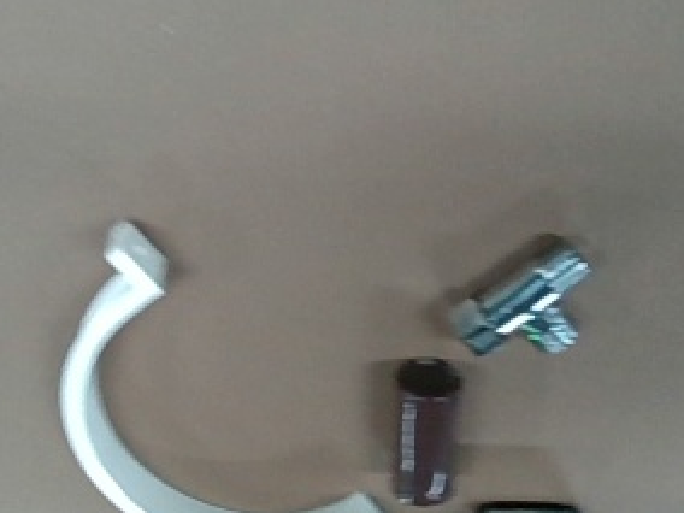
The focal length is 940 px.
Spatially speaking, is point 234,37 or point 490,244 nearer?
point 234,37

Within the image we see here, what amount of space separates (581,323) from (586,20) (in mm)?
132

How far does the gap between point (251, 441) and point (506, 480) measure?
12.3 cm

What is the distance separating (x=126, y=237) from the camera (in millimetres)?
381

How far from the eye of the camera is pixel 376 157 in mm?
373

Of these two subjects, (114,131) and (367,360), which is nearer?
(114,131)

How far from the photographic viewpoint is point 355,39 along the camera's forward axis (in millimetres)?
352

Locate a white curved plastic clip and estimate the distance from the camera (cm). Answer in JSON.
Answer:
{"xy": [133, 482], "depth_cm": 43.5}

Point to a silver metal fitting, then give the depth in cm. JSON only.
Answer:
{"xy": [521, 299], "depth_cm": 38.3}

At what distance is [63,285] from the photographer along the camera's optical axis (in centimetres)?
40.2

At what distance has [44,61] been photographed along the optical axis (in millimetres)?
357

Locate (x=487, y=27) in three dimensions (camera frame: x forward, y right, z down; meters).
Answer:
(0.350, 0.054, -0.085)

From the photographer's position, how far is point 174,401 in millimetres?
429

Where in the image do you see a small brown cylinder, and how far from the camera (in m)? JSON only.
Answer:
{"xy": [427, 434], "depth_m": 0.404}

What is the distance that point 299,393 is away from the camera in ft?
1.40

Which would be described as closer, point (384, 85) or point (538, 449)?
point (384, 85)

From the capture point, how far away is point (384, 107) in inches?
14.32

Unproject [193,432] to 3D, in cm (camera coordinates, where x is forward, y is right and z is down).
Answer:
(43.7, -7.0, 8.3)

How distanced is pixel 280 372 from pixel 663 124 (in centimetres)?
19.3

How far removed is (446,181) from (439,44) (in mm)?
56
